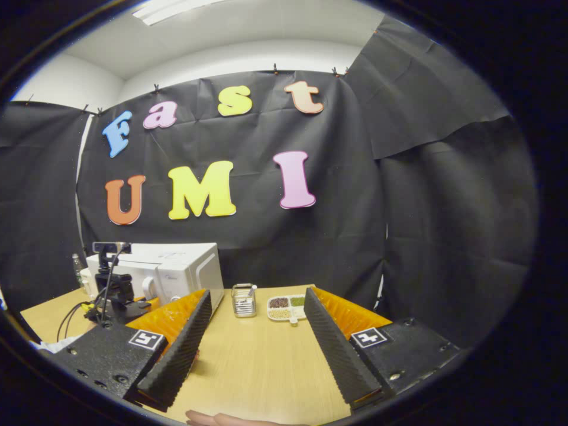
The surface at x=235, y=351 and the surface at x=285, y=333 are 151 mm apart.
From the camera, the surface at x=229, y=218 is more distant than the surface at x=235, y=351 by 506 mm.
The distance from the camera to the surface at x=250, y=238 is 842 mm.
